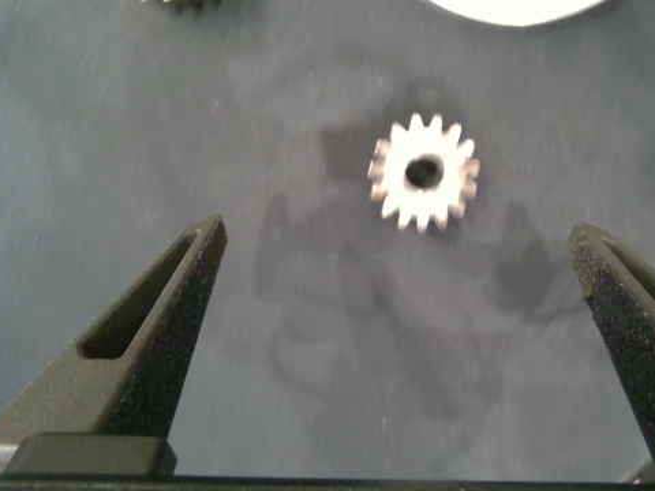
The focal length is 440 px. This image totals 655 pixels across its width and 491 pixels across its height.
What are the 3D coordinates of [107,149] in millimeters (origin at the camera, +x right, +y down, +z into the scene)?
(-95, -42, 199)

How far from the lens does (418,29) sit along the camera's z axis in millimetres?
177

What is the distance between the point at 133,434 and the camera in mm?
76

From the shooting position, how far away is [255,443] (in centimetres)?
23.2

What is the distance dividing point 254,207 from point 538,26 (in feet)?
0.465

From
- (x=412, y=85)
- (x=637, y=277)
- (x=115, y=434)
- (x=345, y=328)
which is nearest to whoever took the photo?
(x=115, y=434)

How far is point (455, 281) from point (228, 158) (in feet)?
0.381

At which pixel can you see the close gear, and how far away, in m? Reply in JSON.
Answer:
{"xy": [425, 172], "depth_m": 0.176}

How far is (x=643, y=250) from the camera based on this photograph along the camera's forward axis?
193 mm

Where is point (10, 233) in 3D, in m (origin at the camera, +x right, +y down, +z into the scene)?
(-0.144, -0.005, 0.212)

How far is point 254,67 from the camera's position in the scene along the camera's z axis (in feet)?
0.611

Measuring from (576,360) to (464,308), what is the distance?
0.063m

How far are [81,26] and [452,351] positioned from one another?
0.708ft

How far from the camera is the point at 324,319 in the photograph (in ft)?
0.696

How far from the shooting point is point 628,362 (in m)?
0.091

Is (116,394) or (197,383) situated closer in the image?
(116,394)

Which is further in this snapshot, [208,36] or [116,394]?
[208,36]

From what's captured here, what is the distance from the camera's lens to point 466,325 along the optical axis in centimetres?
20.8
